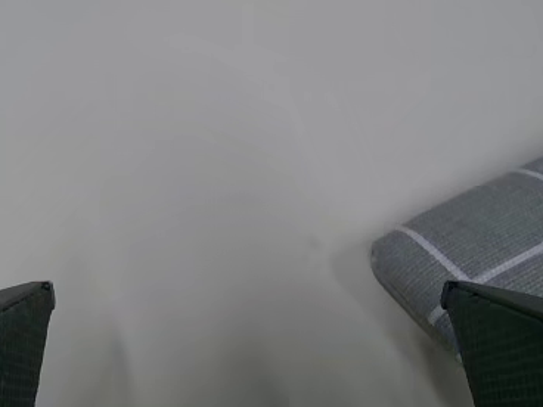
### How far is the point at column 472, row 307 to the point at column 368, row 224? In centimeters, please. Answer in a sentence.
The point at column 472, row 307 and the point at column 368, row 224 sit about 6.7 centimeters from each other.

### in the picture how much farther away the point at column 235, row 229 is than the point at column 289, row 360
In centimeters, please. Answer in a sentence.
The depth gap between the point at column 289, row 360 and the farther point at column 235, row 229 is 3.0 centimeters.

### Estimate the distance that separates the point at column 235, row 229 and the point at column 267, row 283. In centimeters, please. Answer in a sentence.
A straight line from the point at column 235, row 229 to the point at column 267, row 283 would be 2.1 centimeters long.

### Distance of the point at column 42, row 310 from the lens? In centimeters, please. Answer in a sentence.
Measured from the camera, the point at column 42, row 310 is 9.5 centimeters away.

